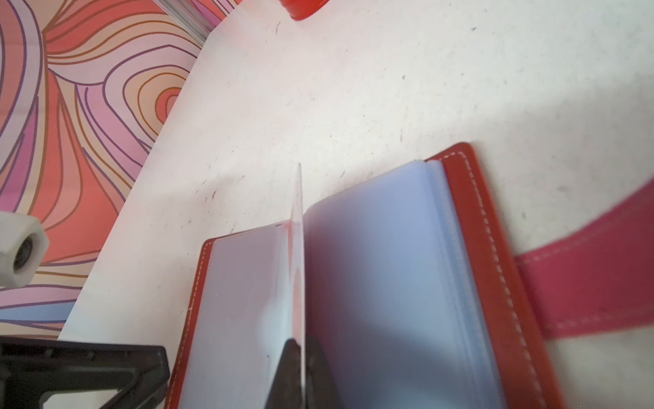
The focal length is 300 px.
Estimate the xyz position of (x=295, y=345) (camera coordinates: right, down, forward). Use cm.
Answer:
(-1.0, 3.8, 8.9)

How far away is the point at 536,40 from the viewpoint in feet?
0.401

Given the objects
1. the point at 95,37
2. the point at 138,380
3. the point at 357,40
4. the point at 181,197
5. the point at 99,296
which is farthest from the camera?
the point at 95,37

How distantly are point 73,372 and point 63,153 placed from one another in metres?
0.463

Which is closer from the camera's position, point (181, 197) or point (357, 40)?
point (357, 40)

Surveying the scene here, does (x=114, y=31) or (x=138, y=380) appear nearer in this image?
(x=138, y=380)

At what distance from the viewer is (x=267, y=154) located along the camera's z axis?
22.1 centimetres

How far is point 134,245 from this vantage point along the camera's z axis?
0.330 m

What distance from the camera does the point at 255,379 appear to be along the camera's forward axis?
0.411 ft

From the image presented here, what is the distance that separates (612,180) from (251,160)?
0.201 meters

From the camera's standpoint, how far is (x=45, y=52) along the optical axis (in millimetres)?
422

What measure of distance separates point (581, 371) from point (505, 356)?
16mm

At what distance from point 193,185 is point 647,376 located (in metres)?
0.304

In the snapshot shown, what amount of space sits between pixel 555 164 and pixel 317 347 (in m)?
0.091

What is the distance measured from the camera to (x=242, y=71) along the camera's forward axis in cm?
34.3

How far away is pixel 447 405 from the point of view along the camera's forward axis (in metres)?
0.084

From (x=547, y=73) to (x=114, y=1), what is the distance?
69.3 centimetres

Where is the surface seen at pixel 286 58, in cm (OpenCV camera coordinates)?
(-4.1, -13.2, 27.5)

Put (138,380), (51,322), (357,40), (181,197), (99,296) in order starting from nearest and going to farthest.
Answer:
(138,380)
(357,40)
(181,197)
(99,296)
(51,322)

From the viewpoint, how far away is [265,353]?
5.03 inches

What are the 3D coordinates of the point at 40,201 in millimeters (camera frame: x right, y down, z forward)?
(-435, -4, 409)

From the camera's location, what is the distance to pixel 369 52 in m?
0.191

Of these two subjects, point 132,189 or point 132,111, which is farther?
point 132,111
